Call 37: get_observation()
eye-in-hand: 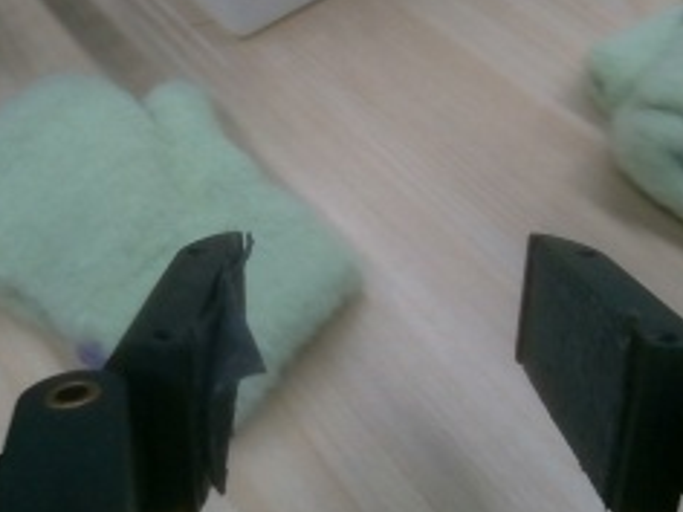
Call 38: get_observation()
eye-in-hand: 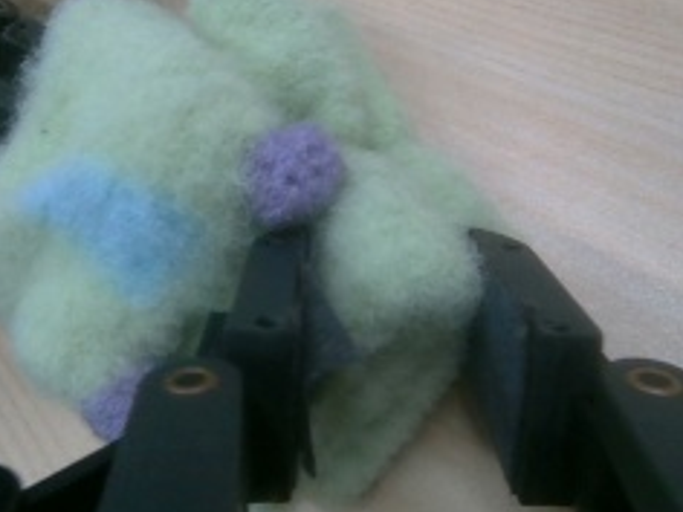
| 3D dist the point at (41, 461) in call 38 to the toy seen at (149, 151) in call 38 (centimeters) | 9 |
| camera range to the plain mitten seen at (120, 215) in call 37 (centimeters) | 15 |
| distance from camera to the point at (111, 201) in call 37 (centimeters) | 15 |
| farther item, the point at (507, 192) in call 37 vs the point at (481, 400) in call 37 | point at (507, 192) in call 37 |
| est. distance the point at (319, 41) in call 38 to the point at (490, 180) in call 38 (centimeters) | 4 |
